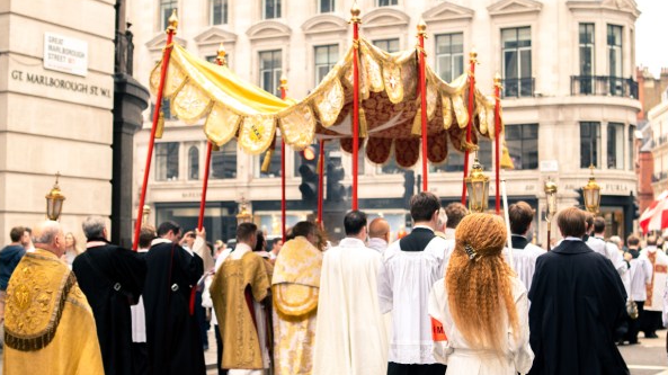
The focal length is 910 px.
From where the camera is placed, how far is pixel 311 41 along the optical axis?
137 feet

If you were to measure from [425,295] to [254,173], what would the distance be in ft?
115

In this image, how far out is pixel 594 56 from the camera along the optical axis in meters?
37.9

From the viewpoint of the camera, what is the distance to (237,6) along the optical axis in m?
43.5

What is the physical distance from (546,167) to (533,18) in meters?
6.21

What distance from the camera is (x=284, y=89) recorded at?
13.9m

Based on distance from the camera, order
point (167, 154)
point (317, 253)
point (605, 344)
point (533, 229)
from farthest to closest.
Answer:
point (167, 154) → point (533, 229) → point (317, 253) → point (605, 344)

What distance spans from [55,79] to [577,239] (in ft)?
31.4

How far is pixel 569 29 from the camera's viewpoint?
37478 mm

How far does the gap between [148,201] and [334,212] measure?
99.5ft

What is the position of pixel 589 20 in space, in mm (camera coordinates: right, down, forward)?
(10574, -6894, 37658)

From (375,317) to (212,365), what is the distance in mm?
5734

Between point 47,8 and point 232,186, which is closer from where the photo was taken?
point 47,8

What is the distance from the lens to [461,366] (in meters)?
5.32

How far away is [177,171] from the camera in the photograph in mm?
44144

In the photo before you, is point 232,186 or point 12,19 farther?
point 232,186

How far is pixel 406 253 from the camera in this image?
25.2ft

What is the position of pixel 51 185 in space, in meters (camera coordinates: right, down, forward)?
(-4.40, -0.04, 14.23)

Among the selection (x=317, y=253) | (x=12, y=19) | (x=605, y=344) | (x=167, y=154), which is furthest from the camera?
(x=167, y=154)

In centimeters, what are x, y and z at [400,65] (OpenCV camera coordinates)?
(73, -134, 1003)

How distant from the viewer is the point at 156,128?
10.5 meters

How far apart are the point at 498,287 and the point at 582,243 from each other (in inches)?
94.2
